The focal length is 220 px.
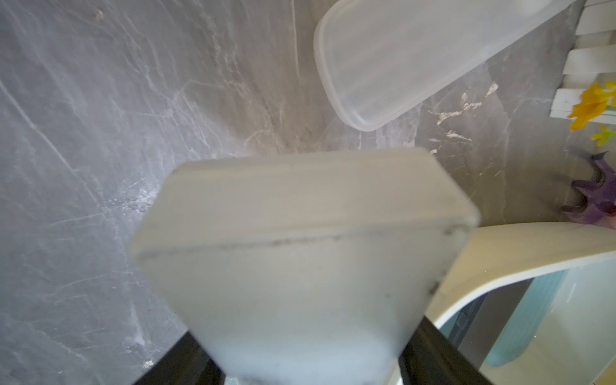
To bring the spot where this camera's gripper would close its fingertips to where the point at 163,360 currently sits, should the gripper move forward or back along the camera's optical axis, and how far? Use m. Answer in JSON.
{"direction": "back", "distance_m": 0.031}

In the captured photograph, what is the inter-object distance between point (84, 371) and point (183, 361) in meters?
0.207

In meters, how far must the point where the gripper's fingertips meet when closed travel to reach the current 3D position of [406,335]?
0.041

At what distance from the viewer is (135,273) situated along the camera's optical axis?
0.160m

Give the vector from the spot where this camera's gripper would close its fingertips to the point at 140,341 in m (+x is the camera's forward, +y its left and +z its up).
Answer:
(0.086, 0.143, -0.072)

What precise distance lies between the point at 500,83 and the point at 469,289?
0.164 metres

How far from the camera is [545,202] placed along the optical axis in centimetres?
26.0

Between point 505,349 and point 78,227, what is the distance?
0.525 m

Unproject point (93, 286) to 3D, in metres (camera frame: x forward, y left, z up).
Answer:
(0.155, 0.156, -0.068)

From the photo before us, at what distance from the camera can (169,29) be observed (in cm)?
11.7

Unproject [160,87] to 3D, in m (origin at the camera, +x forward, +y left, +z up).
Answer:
(0.125, 0.087, 0.054)

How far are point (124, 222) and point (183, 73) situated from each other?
3.96 inches

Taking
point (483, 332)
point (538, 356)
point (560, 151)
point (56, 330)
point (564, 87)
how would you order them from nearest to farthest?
point (56, 330)
point (564, 87)
point (560, 151)
point (483, 332)
point (538, 356)

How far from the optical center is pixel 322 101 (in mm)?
151

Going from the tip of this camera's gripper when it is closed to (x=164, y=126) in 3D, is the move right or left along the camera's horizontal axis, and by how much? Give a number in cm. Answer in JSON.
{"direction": "left", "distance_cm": 8.9}

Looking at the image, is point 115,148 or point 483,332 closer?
point 115,148

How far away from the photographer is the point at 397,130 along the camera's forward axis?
0.174 meters

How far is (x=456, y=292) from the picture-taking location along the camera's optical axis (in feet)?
0.460

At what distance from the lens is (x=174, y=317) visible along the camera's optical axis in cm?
18.1

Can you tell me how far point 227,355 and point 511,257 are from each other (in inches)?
7.92

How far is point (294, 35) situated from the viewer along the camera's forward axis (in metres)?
0.133

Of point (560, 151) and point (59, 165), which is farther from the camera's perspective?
point (560, 151)

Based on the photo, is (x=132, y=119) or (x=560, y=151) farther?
(x=560, y=151)

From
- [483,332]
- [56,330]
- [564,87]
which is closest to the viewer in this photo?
[56,330]

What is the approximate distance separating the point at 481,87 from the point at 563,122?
0.410 feet

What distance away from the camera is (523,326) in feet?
1.029

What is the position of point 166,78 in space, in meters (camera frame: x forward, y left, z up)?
(0.124, 0.082, 0.058)
